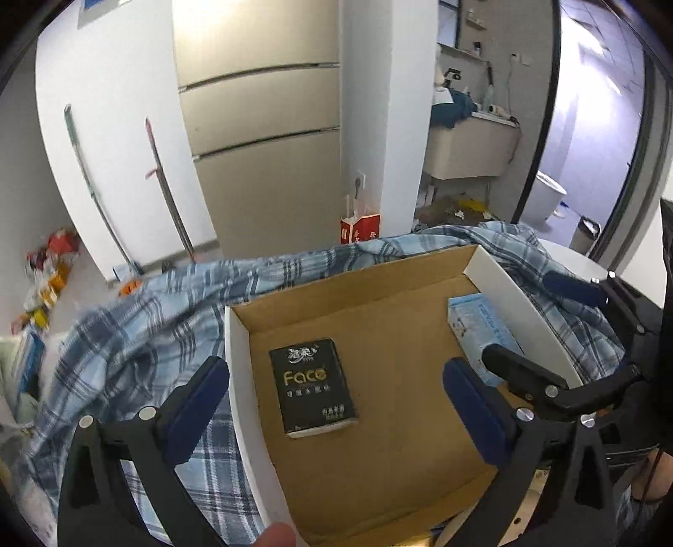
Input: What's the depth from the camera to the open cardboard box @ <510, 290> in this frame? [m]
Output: 0.203m.
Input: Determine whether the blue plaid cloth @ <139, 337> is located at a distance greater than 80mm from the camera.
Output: Yes.
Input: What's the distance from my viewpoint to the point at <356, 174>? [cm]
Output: 137.3cm.
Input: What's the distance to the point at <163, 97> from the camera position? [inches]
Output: 30.9in.
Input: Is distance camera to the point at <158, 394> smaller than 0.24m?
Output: Yes.
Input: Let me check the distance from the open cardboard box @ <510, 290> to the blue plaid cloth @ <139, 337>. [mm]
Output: 331mm.
